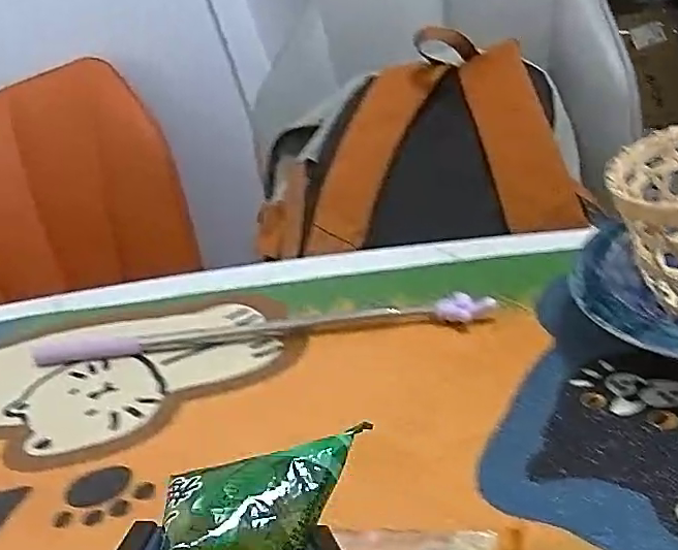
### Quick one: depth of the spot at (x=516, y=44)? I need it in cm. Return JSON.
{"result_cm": 73.8}

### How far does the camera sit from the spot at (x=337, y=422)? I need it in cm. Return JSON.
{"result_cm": 36.3}

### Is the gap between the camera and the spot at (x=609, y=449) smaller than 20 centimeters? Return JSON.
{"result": false}

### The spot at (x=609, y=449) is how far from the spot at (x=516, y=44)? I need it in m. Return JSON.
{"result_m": 0.538}

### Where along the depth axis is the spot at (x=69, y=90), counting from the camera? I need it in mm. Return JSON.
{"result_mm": 1095}

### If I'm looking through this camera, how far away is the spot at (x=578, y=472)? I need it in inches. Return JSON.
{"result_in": 11.4}

